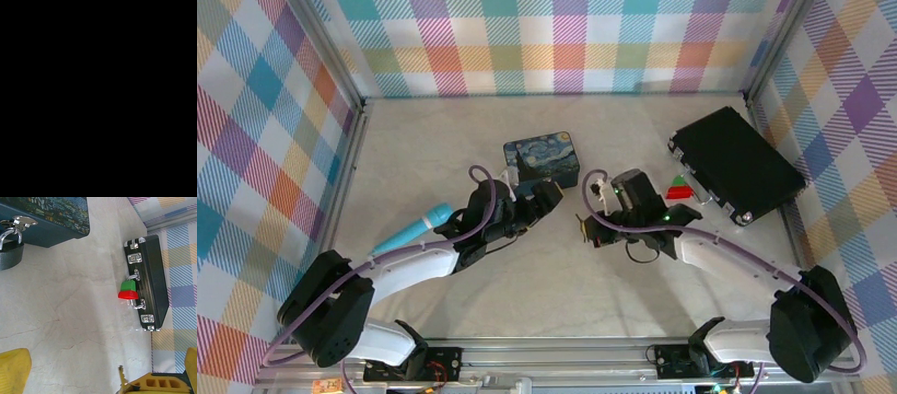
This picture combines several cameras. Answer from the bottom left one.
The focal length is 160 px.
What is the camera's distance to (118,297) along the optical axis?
427 mm

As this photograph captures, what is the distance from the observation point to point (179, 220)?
67.2 centimetres

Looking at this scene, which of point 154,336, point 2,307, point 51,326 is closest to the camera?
point 2,307

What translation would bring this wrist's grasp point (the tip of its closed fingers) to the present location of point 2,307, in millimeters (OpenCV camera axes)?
(-115, -21, 94)

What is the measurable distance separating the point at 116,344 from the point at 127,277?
0.19 meters

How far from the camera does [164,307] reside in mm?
581

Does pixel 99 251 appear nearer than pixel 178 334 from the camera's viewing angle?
Yes

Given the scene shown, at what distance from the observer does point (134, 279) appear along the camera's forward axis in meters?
0.49

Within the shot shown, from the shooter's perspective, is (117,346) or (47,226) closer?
(47,226)

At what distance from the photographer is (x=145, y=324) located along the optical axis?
0.52 m

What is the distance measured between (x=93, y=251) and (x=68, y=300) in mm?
131

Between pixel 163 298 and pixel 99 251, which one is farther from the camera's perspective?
pixel 163 298

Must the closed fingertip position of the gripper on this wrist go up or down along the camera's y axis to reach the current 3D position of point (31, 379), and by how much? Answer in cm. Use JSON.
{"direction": "down", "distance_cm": 7.2}

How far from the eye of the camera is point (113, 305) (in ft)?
1.32

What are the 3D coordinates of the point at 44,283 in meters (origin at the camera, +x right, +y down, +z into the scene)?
(-0.078, -0.018, 0.238)

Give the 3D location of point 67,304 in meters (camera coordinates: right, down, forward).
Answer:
(-0.051, 0.015, 0.272)

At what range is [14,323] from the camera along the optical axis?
196 mm

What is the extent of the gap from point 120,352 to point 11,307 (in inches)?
11.74

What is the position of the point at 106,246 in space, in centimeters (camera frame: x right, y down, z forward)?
(1.9, -12.0, 39.7)

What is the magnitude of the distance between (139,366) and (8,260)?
477 millimetres

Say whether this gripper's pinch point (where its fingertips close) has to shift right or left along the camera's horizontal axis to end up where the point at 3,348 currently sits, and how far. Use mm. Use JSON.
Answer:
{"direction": "left", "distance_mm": 111}

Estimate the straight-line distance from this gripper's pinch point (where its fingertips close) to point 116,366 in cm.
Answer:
32.6

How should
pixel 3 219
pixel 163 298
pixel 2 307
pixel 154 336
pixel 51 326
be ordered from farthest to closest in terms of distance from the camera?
1. pixel 154 336
2. pixel 163 298
3. pixel 51 326
4. pixel 2 307
5. pixel 3 219

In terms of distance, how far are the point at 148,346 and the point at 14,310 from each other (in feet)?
1.71

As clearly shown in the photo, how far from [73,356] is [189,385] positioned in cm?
17.7

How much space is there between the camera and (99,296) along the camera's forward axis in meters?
0.35

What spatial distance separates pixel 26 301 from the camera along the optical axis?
212 millimetres
